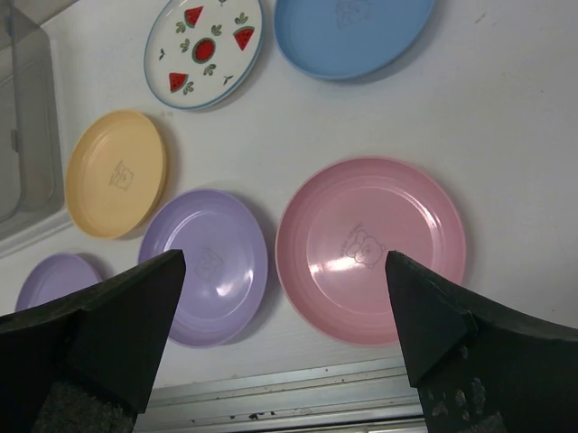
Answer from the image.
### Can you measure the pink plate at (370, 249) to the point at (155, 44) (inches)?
Roughly 18.4in

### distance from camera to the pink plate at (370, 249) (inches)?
Roughly 15.4in

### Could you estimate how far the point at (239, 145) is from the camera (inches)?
Roughly 18.6in

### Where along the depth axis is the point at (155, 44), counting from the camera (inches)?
Roughly 22.0in

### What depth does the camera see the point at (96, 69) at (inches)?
Roughly 23.9in

